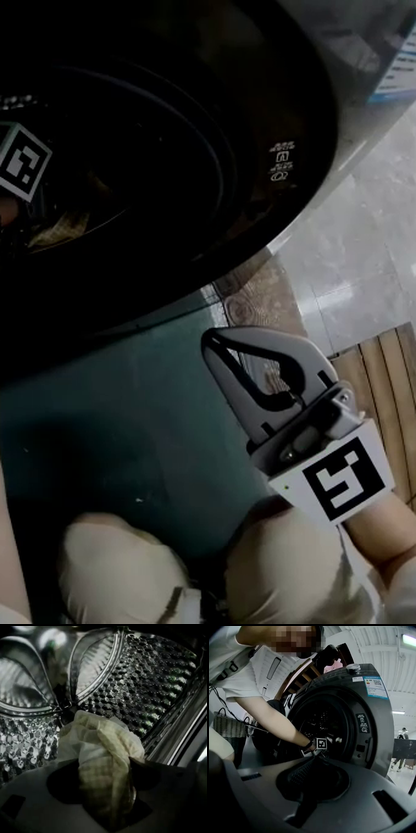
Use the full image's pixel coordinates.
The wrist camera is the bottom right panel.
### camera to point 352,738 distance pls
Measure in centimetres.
15.1 centimetres

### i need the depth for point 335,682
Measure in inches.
8.2 inches

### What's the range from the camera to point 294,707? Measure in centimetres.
41.3 centimetres

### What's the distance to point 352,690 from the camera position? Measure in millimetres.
154 millimetres

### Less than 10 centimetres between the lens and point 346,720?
no

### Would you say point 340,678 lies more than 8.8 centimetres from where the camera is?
yes

